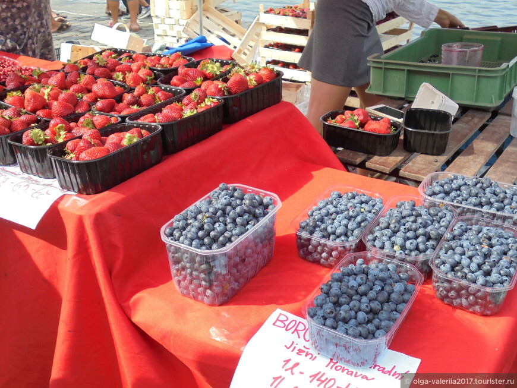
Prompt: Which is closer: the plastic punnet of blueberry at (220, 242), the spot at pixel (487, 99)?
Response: Pretty sure it's the plastic punnet of blueberry at (220, 242).

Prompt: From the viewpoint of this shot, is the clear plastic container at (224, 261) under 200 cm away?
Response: yes

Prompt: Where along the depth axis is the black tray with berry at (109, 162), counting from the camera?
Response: About 113.8 cm.

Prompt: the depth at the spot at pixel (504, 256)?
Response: Roughly 105.6 cm.

